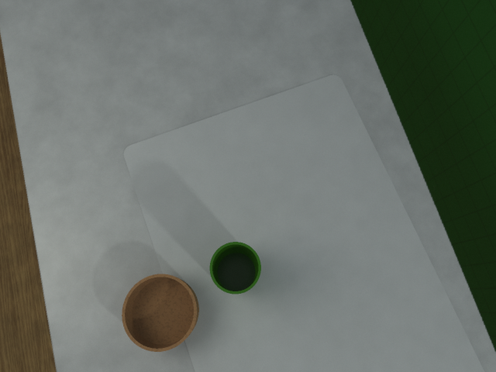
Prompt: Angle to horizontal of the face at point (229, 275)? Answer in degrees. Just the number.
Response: 0

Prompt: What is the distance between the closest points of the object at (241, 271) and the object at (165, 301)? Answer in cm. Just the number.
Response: 3.1

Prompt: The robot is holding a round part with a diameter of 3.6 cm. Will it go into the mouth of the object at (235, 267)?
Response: yes

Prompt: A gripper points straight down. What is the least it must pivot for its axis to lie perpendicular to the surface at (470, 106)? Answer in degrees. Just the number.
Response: 90

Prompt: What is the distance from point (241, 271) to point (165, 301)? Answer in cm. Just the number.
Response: 10.6

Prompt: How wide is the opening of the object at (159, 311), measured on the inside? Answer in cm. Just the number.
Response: 8.4

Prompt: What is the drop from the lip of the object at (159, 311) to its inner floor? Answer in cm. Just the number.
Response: 3.2

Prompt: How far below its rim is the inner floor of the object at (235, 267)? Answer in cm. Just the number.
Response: 9.1

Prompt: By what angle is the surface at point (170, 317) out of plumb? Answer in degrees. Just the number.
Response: 90

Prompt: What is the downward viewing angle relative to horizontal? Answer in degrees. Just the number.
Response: 75

